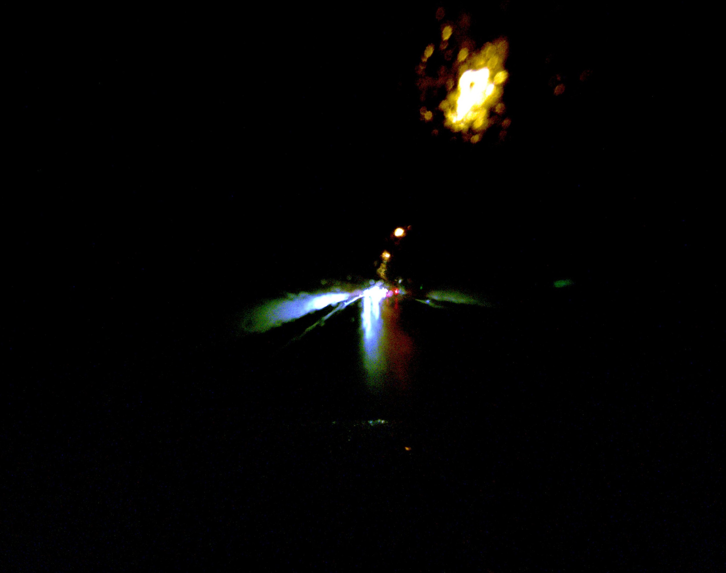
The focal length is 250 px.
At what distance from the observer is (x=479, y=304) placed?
605 inches

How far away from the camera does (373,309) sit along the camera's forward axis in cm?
1859

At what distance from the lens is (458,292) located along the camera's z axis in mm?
19209

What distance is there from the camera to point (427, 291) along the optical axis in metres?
30.1

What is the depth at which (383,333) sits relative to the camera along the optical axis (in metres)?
9.14

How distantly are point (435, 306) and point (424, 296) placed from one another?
11.8 metres

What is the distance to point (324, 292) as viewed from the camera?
67.2 ft

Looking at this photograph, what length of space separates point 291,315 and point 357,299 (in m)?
25.0

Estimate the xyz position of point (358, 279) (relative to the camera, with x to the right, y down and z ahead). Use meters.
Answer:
(-1.25, -2.15, 57.57)

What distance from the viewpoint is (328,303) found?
2137cm

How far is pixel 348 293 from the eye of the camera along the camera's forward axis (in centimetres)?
3934

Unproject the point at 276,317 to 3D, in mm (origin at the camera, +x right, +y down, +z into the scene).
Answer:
(-3339, 1048, 9652)

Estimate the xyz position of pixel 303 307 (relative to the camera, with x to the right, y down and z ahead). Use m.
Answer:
(-3.26, 0.99, 13.63)

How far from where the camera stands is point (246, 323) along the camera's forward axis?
7.31 meters
